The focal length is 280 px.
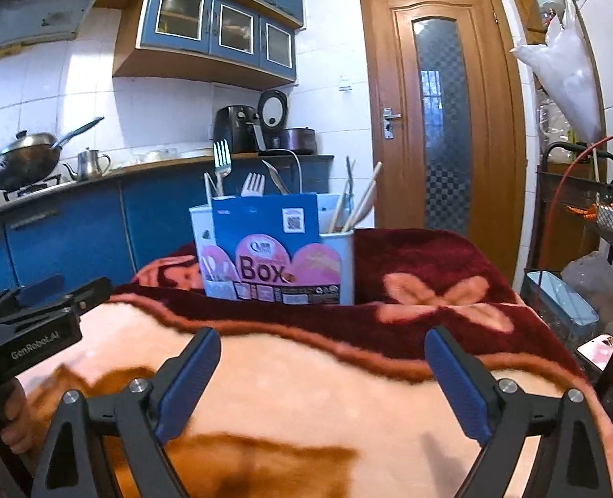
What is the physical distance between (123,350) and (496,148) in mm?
1549

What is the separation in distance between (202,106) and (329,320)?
59.84 inches

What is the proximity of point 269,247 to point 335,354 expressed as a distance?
0.408 feet

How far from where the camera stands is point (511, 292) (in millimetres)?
266

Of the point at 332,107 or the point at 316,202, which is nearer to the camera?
the point at 316,202

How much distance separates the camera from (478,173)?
116.6 cm

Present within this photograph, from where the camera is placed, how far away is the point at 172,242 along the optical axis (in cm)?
81.0

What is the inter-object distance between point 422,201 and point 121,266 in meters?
1.392

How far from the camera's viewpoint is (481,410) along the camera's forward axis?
0.187 ft

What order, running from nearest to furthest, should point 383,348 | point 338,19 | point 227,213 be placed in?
point 383,348, point 227,213, point 338,19

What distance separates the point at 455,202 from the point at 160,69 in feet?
5.377

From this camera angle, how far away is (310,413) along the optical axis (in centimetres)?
14.9

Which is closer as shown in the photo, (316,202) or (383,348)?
(383,348)

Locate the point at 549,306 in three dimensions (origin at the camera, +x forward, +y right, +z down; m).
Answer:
(0.313, 0.402, 0.094)

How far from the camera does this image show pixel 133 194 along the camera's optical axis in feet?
2.201

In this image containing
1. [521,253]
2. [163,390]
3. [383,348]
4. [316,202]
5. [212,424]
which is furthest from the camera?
[521,253]

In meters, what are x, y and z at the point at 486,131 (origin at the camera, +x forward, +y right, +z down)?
(1.076, 0.900, -0.605)

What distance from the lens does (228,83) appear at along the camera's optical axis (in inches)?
55.10

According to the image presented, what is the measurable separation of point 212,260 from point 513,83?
5.088 feet

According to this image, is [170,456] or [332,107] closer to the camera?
[170,456]

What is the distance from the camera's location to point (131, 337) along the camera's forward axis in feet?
0.766

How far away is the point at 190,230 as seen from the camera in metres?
0.864

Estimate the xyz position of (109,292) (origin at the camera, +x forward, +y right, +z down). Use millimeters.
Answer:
(168, -150, 32)
